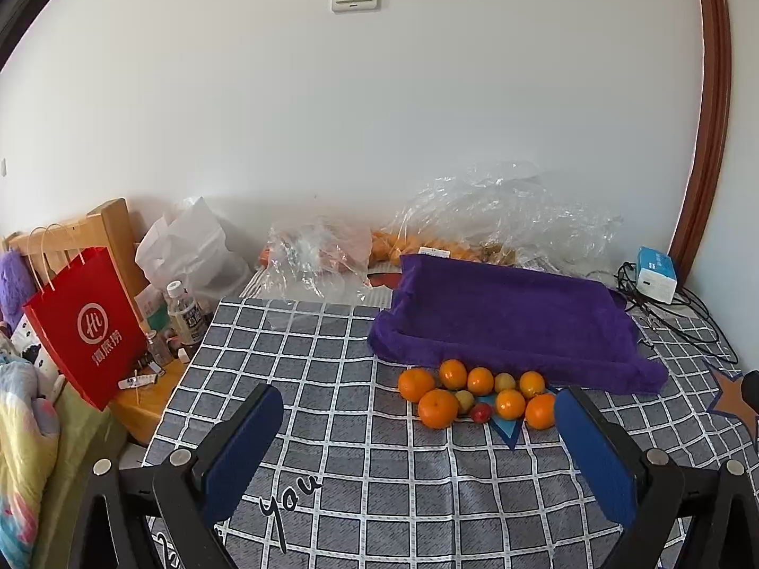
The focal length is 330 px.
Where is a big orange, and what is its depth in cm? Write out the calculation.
Location: (437, 408)
Edges: (417, 409), (459, 409)
Size in the image = 459 − 417 = 42 px
Real size ≈ 4.2 cm
Distance = focal length × real size / size in the image = 330 × 4.2 / 42 = 33.0 cm
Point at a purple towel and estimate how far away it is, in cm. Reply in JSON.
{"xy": [514, 322], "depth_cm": 46.6}
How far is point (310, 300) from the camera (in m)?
0.465
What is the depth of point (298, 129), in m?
0.550
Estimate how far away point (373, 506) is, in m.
0.241
